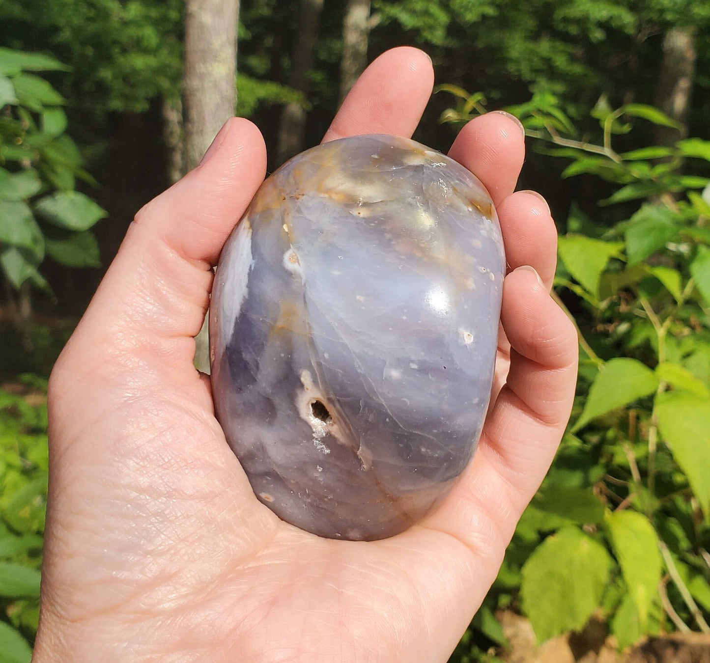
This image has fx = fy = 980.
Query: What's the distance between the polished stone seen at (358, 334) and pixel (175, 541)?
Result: The distance is about 6.1 cm.
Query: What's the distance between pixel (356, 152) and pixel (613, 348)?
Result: The distance is about 12.3 cm.
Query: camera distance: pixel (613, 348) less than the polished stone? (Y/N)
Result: N
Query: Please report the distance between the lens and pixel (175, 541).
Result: Pixel (175, 541) sits about 21.1 cm away.
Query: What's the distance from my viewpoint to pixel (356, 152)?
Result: It's roughly 21.6 cm from the lens.
